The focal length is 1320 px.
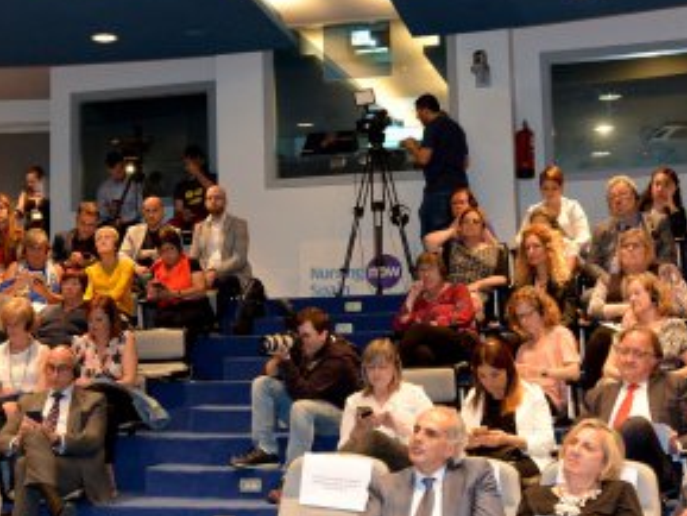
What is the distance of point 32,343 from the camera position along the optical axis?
7315 millimetres

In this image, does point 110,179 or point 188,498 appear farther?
point 110,179

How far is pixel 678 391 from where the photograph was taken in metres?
5.83

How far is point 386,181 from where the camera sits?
35.5 ft

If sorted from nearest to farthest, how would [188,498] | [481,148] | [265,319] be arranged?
[188,498]
[265,319]
[481,148]

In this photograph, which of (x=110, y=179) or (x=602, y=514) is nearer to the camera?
(x=602, y=514)

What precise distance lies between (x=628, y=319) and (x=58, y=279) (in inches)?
165

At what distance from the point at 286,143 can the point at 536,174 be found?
2142 mm

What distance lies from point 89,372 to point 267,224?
14.0 feet

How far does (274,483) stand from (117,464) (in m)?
0.94

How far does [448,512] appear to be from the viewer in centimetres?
459

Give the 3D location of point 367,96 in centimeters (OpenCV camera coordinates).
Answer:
(19, -129, 1059)

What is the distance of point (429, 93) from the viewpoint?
10.7 m

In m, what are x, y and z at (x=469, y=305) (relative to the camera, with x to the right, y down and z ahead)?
(0.71, 0.27, 7.56)

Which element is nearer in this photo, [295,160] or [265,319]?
[265,319]

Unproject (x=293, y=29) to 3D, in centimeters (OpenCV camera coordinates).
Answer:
(-43, -195, 1134)

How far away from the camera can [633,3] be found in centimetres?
999

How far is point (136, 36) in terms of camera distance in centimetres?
1049

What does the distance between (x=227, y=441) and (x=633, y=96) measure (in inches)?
201

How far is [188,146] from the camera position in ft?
37.3

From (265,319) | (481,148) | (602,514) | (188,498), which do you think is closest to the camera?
(602,514)

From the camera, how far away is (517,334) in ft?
23.1

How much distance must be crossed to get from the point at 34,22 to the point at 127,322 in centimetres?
285
